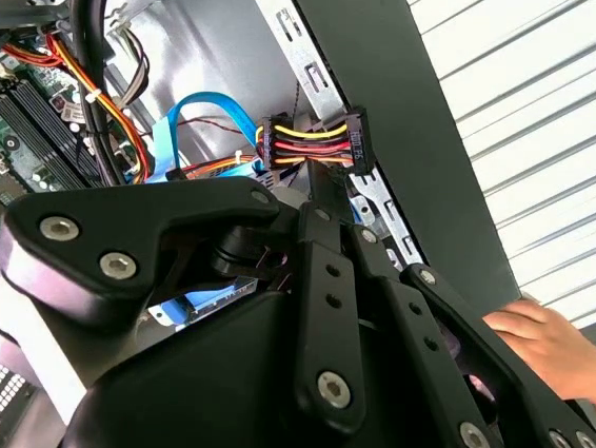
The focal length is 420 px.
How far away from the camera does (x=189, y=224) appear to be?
3.64 inches

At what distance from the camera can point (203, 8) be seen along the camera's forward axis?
0.298 meters

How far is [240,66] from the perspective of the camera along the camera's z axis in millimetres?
318

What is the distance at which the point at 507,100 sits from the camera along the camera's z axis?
13.67 inches

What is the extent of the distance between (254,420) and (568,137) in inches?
15.88

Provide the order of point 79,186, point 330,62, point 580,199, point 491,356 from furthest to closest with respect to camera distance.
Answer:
point 580,199 → point 79,186 → point 330,62 → point 491,356

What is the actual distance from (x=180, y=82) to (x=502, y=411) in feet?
1.007

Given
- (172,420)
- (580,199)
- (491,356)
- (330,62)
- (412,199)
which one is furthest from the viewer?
(580,199)

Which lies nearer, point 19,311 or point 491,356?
point 19,311

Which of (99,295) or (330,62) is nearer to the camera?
(99,295)

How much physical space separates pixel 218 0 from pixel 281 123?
16.7 centimetres

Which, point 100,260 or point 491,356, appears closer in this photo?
point 100,260

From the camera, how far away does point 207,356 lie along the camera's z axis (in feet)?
0.223

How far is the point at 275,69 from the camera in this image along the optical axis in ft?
1.051

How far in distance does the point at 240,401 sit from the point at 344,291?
36 millimetres

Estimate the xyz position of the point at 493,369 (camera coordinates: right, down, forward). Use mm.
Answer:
(45, 34, 98)

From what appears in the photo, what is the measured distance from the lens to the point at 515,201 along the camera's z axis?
0.393 metres

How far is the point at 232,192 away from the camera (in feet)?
0.361

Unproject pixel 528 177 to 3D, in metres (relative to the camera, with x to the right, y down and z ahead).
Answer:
(0.209, -0.042, 0.382)

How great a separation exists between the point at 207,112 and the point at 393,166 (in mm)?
201

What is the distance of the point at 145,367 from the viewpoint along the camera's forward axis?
6.1 centimetres

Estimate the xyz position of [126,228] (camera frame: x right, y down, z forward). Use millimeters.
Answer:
(-33, 1, 79)

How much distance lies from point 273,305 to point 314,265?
0.013 meters
